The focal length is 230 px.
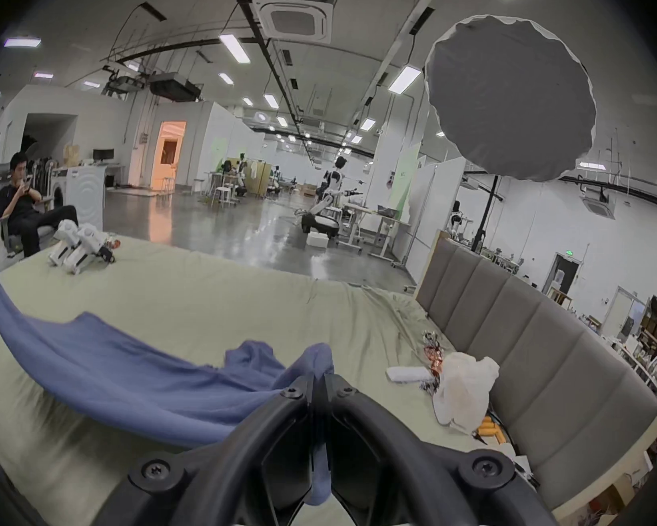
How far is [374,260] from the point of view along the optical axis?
362.1cm

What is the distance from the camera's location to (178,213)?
3658 millimetres

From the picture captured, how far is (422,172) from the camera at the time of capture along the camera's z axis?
138.28 inches

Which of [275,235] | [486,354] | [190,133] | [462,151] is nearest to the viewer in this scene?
[486,354]

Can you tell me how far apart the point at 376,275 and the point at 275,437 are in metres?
2.942

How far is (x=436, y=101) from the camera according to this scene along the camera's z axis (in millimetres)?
831

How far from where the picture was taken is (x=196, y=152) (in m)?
5.518

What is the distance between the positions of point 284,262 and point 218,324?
2.043 m

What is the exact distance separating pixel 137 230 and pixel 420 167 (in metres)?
4.686

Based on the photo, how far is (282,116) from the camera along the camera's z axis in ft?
21.821

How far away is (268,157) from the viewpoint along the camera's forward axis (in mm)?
6778

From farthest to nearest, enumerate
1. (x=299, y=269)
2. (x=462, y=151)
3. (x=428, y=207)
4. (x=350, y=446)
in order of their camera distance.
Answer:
(x=428, y=207) > (x=299, y=269) > (x=462, y=151) > (x=350, y=446)

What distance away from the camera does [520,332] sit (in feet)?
1.554

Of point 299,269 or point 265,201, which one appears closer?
point 299,269

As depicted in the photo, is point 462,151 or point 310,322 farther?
point 462,151

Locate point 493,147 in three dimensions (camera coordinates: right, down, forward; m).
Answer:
(0.784, -0.569, 0.815)

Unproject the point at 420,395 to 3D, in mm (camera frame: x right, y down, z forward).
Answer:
(245, 345, 501)

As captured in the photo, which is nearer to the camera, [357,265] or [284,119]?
[357,265]

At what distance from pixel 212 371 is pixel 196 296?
1.126 feet

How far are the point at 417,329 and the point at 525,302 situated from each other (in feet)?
1.375

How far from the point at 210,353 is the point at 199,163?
6.933 meters

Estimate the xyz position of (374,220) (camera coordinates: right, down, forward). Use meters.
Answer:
(1.072, -0.988, 5.153)

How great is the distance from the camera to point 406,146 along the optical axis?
5.246 meters
